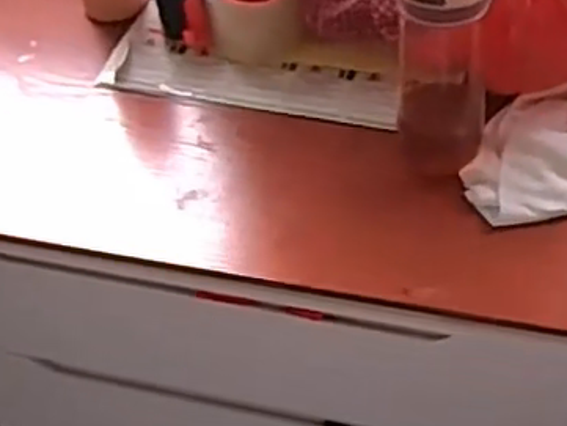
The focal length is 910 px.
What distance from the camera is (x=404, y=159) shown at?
31.77 inches

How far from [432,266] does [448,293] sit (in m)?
0.029

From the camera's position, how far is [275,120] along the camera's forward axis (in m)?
0.896

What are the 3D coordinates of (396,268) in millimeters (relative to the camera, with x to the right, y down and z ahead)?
(94, 46, 745)

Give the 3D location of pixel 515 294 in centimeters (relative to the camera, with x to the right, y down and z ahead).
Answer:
(18.8, 6.6, 71.8)

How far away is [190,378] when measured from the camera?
0.966 meters

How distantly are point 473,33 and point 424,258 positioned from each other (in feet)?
0.604

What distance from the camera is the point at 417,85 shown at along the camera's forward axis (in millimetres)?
747

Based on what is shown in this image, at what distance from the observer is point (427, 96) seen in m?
0.750

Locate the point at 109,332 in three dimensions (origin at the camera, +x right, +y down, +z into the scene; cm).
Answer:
(-17.7, 12.5, 96.2)

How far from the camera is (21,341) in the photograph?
96.1 centimetres

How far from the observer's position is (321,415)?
925 mm

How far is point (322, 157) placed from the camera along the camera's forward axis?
2.780 ft

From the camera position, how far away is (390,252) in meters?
0.757

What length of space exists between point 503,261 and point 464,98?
0.138 metres
